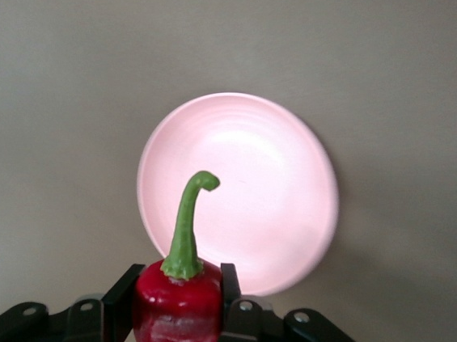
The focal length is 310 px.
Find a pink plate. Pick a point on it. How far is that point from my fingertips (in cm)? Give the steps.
Where the fingertips would meet: at (181, 292), depth: about 16.4 cm
Pink plate: at (267, 221), depth: about 30.7 cm
Ahead = object depth - fingertip depth = 30.7 - 16.4 = 14.3 cm
Right of the fingertips: about 7.5 cm
Down from the fingertips: about -1.6 cm
Straight-line distance = sqrt(ahead^2 + right^2 + down^2) = sqrt(14.3^2 + 7.5^2 + (-1.6)^2) = 16.2 cm
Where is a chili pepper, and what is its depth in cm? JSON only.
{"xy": [177, 295], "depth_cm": 12.3}
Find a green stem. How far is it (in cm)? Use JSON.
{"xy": [183, 263], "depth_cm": 12.9}
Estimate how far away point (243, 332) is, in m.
0.098
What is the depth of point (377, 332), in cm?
28.3
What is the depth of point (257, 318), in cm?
11.0
